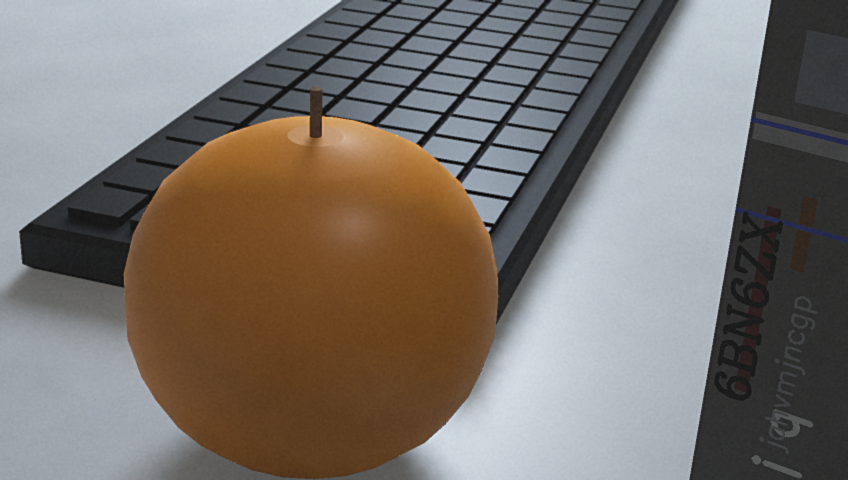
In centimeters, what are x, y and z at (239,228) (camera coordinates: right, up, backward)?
(-3.5, 0.2, -25.4)

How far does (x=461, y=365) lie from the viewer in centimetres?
26.9

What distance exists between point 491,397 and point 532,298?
52 millimetres

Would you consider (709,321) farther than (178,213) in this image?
Yes

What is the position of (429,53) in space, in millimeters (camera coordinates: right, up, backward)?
(2, 70, -502)

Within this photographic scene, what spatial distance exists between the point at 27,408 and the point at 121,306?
0.166 ft

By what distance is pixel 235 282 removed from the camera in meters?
0.251

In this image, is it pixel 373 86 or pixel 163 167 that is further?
pixel 373 86

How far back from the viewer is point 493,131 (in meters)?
0.436

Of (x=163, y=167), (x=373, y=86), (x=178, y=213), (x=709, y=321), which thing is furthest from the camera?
(x=373, y=86)

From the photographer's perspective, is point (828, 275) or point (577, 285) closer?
point (828, 275)

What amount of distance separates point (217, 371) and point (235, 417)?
0.035 feet

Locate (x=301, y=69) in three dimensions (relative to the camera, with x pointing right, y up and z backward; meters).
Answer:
(-0.044, 0.061, -0.478)

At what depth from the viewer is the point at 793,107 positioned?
8.91 inches

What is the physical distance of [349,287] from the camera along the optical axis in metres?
0.251

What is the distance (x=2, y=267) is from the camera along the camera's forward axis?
0.370m

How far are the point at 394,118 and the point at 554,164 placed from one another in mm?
57

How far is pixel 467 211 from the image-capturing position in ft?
0.903

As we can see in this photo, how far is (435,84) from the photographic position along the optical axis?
470 mm

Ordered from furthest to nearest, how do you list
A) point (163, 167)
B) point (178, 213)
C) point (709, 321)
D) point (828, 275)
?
point (163, 167), point (709, 321), point (178, 213), point (828, 275)

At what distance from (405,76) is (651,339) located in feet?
0.537

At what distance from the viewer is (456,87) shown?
46.9 cm

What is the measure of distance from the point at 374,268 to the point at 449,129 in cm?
18.6
